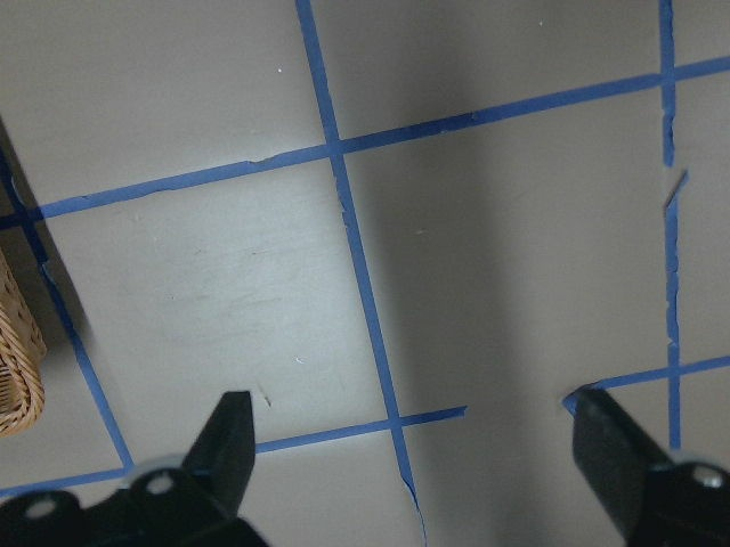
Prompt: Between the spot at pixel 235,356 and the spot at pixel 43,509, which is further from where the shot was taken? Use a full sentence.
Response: Between the spot at pixel 43,509 and the spot at pixel 235,356, the more distant from the lens is the spot at pixel 235,356.

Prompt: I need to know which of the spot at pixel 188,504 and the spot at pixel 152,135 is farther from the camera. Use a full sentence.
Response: Looking at the spot at pixel 188,504 and the spot at pixel 152,135, the one further back is the spot at pixel 152,135.

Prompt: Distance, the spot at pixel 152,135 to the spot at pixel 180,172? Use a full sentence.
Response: distance from the spot at pixel 152,135 to the spot at pixel 180,172 is roughly 0.031m

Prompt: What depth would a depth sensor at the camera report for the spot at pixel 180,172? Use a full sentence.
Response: From where the picture was taken, the spot at pixel 180,172 is about 0.384m away.

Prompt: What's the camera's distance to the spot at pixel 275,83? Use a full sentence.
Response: The spot at pixel 275,83 has a depth from the camera of 0.366m.

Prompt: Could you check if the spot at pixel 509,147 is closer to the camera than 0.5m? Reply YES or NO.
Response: YES

